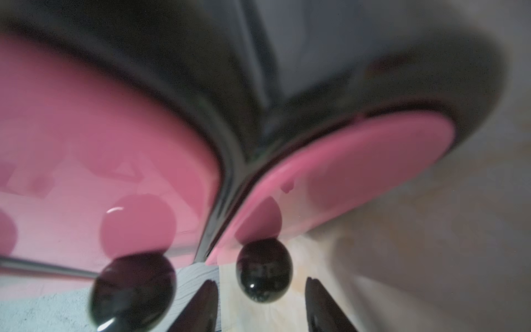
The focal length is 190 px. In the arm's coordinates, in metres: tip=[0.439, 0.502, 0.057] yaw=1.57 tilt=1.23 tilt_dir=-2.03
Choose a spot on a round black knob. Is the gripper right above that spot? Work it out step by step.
Round black knob: at (133, 291)
Going straight down, the gripper lands at: (325, 267)
Error right in the picture: about 0.013 m (measured in the arm's xy plane; from this camera angle, the point appears left of the landing spot)
Error up in the picture: about 0.014 m (measured in the arm's xy plane; from this camera angle, the point appears below the landing spot)
Picture right, in the arm's axes = (cos(yaw), sin(yaw)) = (cos(1.57), sin(1.57)) = (0.001, 1.000)
Picture up, in the arm's axes = (-sin(yaw), cos(yaw)) = (-1.000, 0.001)
Move = error right * picture right + error up * picture up = 0.013 * (0.001, 1.000) + 0.014 * (-1.000, 0.001) = (-0.014, 0.013) m
Goal = tip + move = (0.439, 0.502) + (-0.014, 0.013) = (0.425, 0.515) m
Length of the move = sqrt((-0.014)^2 + 0.013^2) = 0.019 m
Lined up (within 0.02 m)? 0.019 < 0.02, so yes
